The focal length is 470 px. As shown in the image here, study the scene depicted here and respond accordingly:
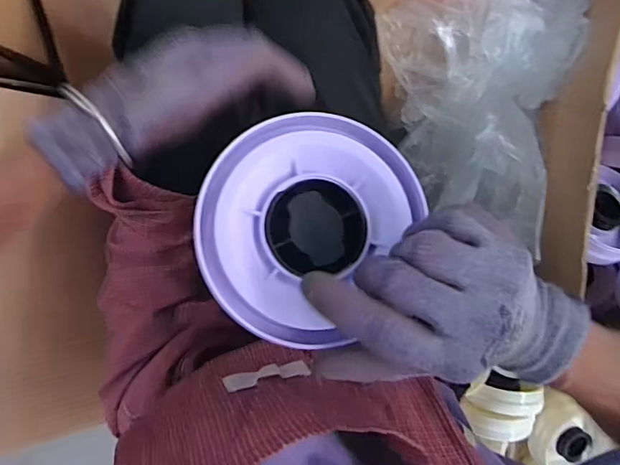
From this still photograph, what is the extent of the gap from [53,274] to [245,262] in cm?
39.4

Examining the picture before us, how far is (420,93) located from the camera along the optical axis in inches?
24.66

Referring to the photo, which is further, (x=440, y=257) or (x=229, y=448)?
(x=229, y=448)

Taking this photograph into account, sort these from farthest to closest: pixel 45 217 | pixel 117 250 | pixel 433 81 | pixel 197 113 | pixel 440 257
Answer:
pixel 433 81
pixel 45 217
pixel 117 250
pixel 197 113
pixel 440 257

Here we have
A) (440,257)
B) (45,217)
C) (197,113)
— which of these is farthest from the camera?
(45,217)

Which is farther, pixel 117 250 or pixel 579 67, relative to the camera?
pixel 579 67

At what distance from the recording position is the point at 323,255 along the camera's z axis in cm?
26.8

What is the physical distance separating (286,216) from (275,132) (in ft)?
0.158

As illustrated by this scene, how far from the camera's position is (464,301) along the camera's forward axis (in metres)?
0.215

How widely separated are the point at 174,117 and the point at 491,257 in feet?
0.643

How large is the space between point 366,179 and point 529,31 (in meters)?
0.371

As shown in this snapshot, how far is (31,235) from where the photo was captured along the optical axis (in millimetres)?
530

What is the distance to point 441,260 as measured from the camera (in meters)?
0.217

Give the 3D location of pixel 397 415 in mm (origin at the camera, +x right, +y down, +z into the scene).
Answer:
(58, 120, 310)

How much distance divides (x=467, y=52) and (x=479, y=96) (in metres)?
0.058

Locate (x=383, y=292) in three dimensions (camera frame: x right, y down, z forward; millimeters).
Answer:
(34, 28, 218)

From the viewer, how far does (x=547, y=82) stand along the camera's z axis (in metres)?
0.583

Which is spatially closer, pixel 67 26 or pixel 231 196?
pixel 231 196

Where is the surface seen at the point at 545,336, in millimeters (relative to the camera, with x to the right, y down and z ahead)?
(133, 59, 268)

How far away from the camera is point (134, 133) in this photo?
0.287m

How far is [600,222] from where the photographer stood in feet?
2.030

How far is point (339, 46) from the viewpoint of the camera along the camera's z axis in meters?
0.422

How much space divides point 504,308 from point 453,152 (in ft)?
1.560
